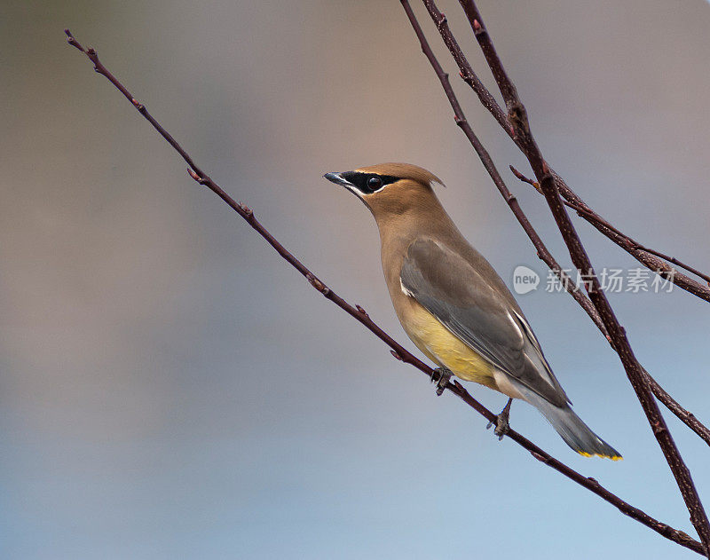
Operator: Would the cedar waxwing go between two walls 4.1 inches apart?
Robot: Yes
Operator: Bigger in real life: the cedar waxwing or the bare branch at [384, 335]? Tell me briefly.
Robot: Probably the bare branch.
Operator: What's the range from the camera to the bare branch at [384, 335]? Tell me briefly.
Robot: About 15.6 inches.
